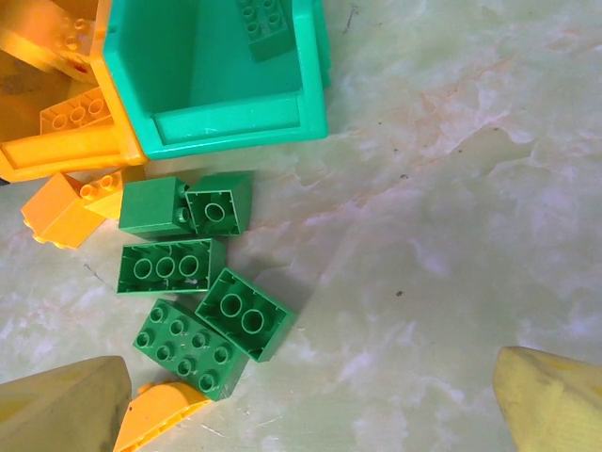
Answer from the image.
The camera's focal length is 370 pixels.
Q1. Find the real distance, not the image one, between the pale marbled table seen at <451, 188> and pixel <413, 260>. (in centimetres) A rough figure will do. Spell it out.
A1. Five centimetres

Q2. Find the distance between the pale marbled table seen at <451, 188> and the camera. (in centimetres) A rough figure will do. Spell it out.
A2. Twenty-two centimetres

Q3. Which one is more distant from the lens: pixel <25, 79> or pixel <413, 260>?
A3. Pixel <25, 79>

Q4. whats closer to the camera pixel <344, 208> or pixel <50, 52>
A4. Pixel <344, 208>

